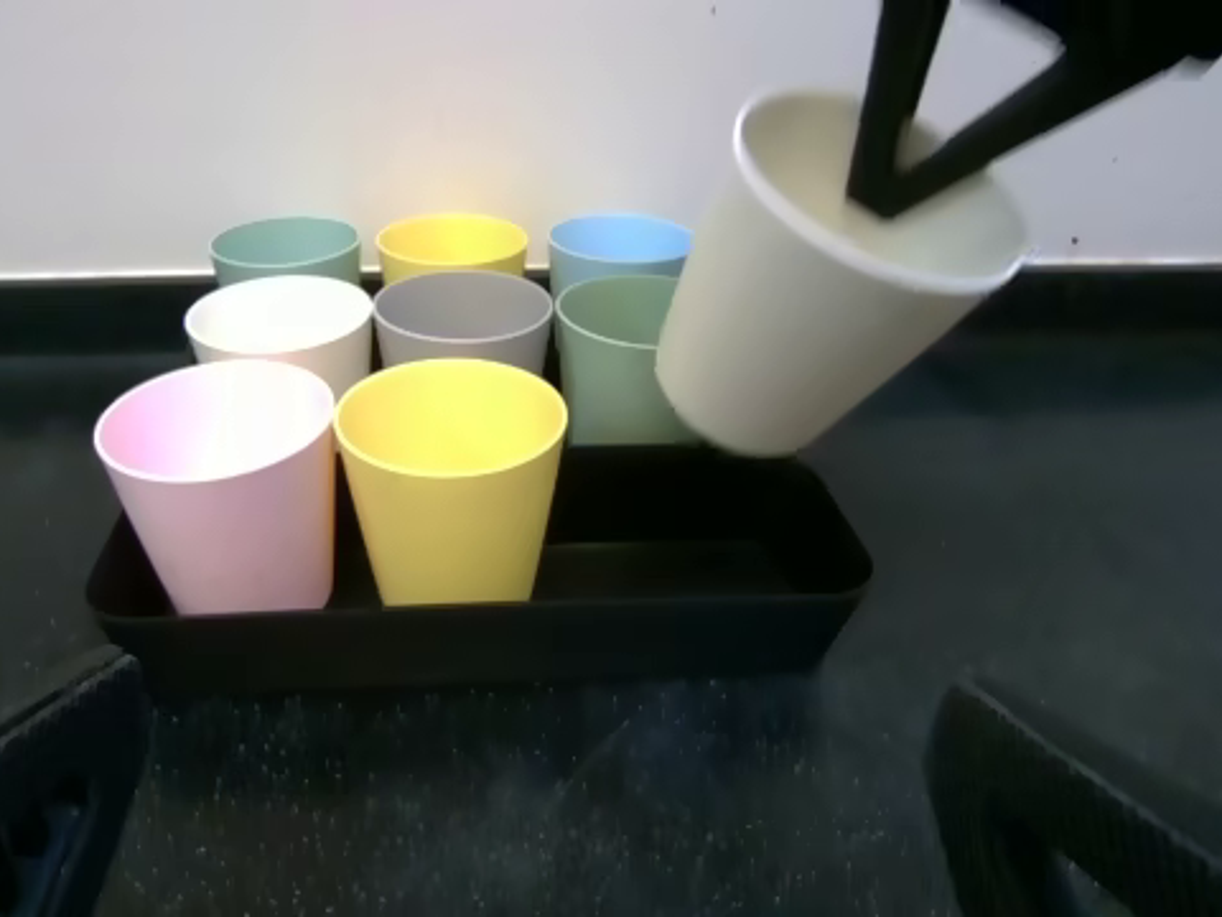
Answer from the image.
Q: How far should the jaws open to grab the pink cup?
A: about 6 centimetres
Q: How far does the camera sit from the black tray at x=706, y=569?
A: about 33 centimetres
